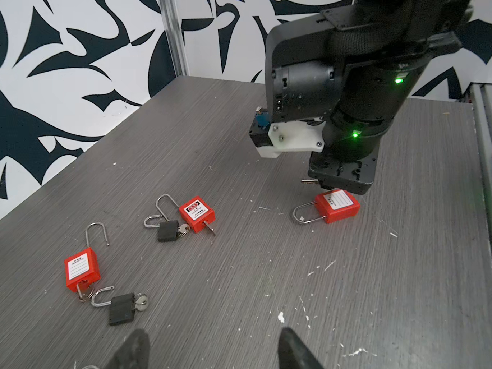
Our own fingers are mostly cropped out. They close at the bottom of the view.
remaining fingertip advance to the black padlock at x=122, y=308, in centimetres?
15.3
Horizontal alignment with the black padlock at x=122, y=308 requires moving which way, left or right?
left
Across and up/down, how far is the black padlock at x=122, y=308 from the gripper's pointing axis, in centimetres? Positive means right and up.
(-10.6, -15.2)
